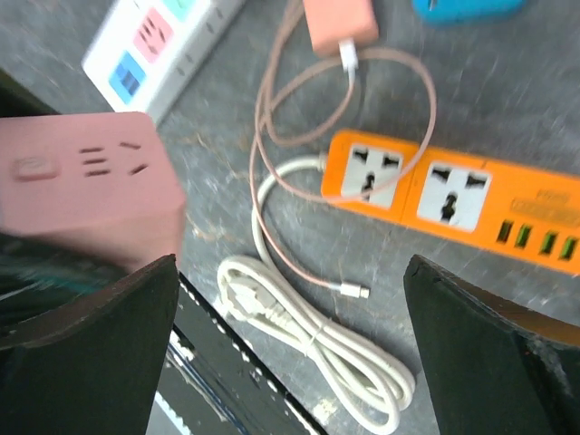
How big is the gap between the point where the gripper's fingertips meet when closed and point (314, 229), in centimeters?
15.1

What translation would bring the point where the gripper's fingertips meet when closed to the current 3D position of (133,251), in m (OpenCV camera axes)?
(-0.061, -0.004, 0.002)

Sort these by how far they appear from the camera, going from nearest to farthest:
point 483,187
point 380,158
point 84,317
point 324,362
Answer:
point 84,317 → point 483,187 → point 380,158 → point 324,362

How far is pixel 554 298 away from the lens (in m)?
0.234

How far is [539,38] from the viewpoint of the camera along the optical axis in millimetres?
221

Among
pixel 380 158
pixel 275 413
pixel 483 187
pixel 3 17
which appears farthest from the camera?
pixel 3 17

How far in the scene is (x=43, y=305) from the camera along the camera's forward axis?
0.140 m

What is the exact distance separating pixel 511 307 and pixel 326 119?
214 mm

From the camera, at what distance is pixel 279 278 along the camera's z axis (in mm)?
304

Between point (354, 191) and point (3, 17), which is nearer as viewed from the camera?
point (354, 191)

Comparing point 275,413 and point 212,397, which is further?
point 212,397

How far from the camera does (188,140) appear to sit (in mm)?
342

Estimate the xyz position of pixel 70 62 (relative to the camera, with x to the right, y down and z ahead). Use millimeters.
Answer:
(-221, -156, 395)

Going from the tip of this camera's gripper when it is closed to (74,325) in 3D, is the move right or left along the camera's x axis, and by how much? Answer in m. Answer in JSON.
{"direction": "left", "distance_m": 0.046}

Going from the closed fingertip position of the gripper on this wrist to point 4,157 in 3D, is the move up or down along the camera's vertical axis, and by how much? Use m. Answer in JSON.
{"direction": "up", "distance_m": 0.039}

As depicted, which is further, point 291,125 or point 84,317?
point 291,125

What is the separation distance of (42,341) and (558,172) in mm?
259

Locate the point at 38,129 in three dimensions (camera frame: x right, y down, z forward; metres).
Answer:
(-0.097, -0.034, 0.151)

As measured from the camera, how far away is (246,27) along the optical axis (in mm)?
302

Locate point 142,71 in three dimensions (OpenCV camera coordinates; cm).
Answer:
(-11.8, -11.7, 31.5)

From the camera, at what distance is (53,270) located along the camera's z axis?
0.126 metres

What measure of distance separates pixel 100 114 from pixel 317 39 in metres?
0.148

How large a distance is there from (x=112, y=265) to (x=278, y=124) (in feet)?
0.612

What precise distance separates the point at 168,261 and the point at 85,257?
0.029 m

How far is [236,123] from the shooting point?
12.51 inches

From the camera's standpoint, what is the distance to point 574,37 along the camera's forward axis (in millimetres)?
214

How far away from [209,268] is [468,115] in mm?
239
